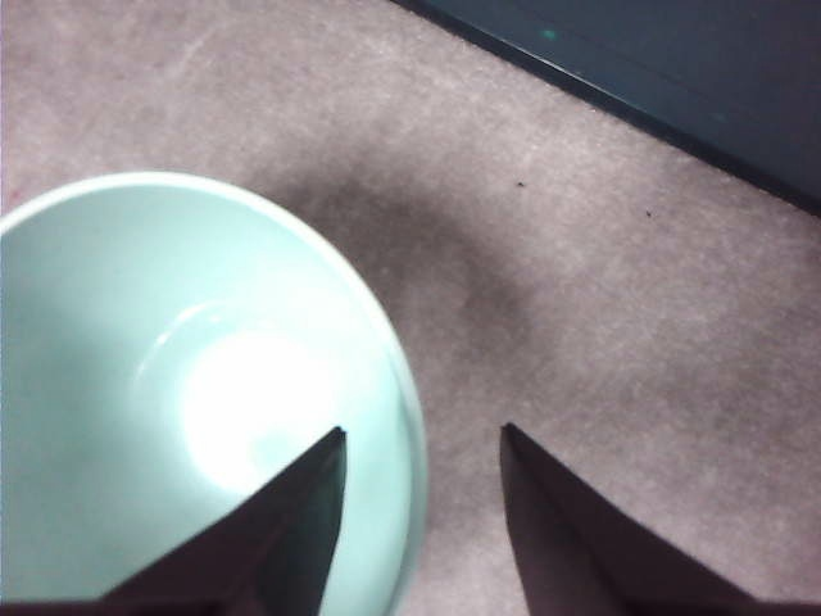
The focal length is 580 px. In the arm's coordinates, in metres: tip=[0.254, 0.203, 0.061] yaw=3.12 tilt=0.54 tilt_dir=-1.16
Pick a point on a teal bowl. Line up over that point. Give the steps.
Teal bowl: at (189, 336)
Going straight down, the gripper lands at: (425, 445)
Error right in the image ≈ -0.072 m
Error up in the image ≈ 0.024 m
Image right, in the arm's axes = (cos(yaw), sin(yaw)) = (cos(3.12), sin(3.12)) = (-1.000, 0.022)
Image up, in the arm's axes = (-sin(yaw), cos(yaw)) = (-0.022, -1.000)
Move = error right · image right + error up · image up = -0.072 · (-1.000, 0.022) + 0.024 · (-0.022, -1.000) = (0.071, -0.026) m
Target = tip + move = (0.254, 0.203) + (0.071, -0.026) = (0.325, 0.177) m
Distance to move = √(0.071² + (-0.026)²) = 0.076 m
Lined up before moving (within 0.02 m)? 0.076 ≥ 0.02, so no
